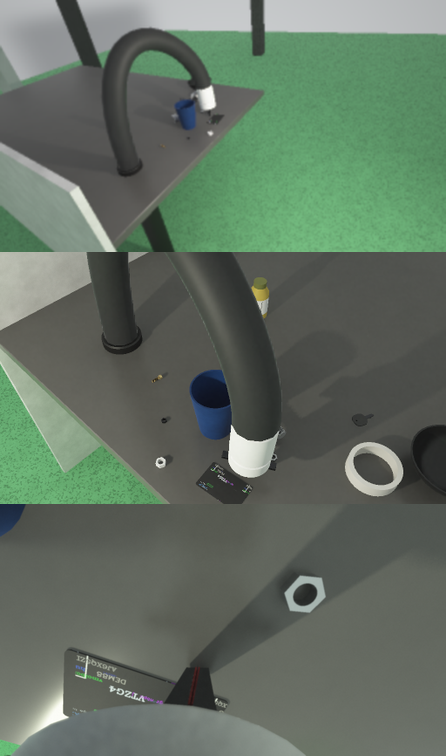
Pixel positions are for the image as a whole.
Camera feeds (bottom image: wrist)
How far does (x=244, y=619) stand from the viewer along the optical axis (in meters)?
0.078

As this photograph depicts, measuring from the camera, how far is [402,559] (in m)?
0.065

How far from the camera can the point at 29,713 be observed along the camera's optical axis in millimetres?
112

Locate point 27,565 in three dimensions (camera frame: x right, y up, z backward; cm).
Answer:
(-7.4, 2.5, -6.9)

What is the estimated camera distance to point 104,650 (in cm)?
8.8

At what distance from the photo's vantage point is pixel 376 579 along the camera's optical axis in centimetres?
6.9

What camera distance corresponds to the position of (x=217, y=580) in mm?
70

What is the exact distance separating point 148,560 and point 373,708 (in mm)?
135

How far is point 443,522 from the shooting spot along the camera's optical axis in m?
0.059

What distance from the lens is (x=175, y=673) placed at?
0.307ft

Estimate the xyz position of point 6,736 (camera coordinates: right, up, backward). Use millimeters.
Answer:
(-146, -72, -125)

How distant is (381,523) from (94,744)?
0.302ft

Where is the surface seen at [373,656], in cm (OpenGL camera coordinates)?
(7.0, -1.2, -8.5)

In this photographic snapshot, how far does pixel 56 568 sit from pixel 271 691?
10.9 centimetres

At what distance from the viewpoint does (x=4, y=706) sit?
110mm
